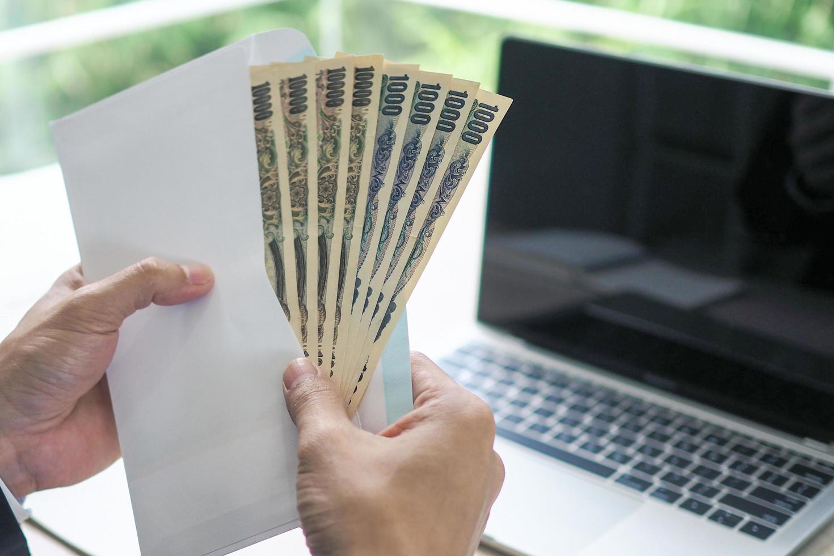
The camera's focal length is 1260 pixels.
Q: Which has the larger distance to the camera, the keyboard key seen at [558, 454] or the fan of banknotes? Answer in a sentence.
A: The keyboard key, it's more distant.
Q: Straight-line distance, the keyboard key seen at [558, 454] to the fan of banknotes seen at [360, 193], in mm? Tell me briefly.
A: Around 188 mm, point to point.
